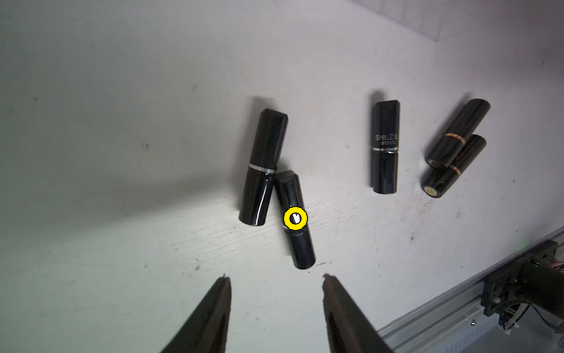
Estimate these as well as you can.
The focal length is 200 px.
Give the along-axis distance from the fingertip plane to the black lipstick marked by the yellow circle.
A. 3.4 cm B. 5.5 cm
B

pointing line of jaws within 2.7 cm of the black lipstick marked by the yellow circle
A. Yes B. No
A

